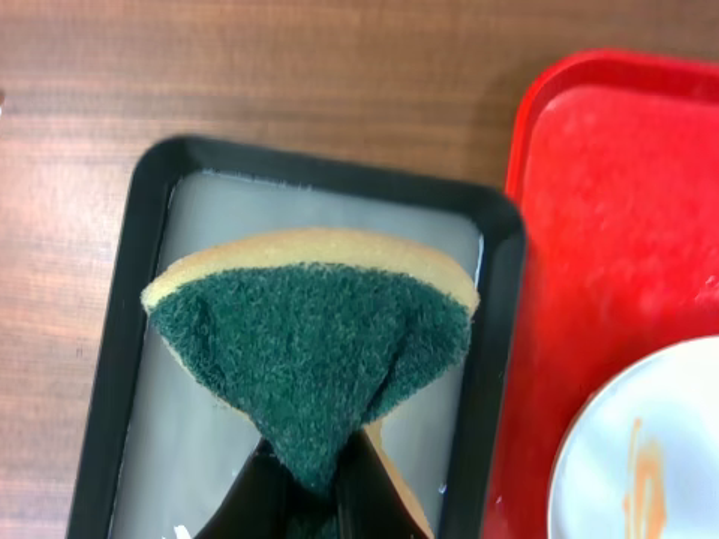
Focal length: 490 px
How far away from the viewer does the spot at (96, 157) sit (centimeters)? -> around 25.9 cm
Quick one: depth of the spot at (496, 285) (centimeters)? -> around 24.9 cm
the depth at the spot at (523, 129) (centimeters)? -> around 26.2 cm
